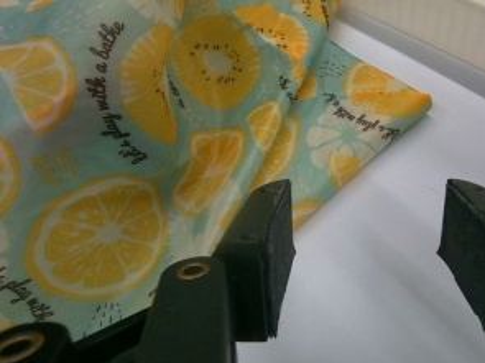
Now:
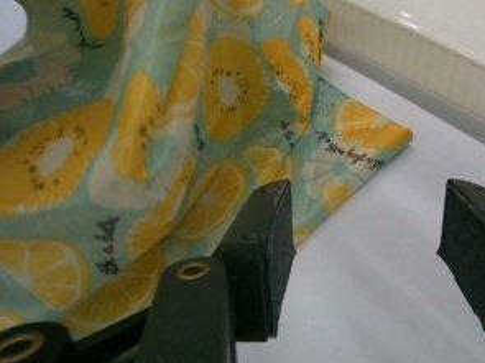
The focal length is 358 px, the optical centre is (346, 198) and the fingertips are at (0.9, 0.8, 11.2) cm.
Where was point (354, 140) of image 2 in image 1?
[365, 104]
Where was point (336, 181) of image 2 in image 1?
[344, 150]
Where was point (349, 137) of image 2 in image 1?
[360, 100]
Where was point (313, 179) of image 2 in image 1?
[319, 147]
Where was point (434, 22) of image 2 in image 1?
out of view
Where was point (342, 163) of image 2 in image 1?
[352, 130]
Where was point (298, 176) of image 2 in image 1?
[302, 142]
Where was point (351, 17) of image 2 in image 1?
out of view
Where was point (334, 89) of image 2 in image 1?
[345, 51]
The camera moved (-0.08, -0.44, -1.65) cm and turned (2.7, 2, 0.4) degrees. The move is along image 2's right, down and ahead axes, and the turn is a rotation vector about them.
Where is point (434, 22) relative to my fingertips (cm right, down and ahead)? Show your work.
In image 1: out of view, so can't triangulate
Depth by eye ≈ 24.6 cm
Right of the camera = (x − centre x) × depth / focal length = (434 − 346) × 24.6 / 358 = 6.0 cm
Down from the camera = (y − centre y) × depth / focal length = (22 − 198) × 24.6 / 358 = -12.1 cm
From the fingertips = (right, down, depth) − fingertips = (6.0, -12.1, 24.6) − (0.9, 0.8, 11.2) = (5.1, -12.9, 13.4) cm
Would closing now pinch that exact spot? no
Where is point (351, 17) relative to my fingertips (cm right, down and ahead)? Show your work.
In image 1: out of view, so can't triangulate
Depth by eye ≈ 21.3 cm
Right of the camera = (x − centre x) × depth / focal length = (351 − 346) × 21.3 / 358 = 0.3 cm
Down from the camera = (y − centre y) × depth / focal length = (17 − 198) × 21.3 / 358 = -10.8 cm
From the fingertips = (right, down, depth) − fingertips = (0.3, -10.8, 21.3) − (0.9, 0.8, 11.2) = (-0.6, -11.6, 10.1) cm
Would closing now pinch that exact spot? no
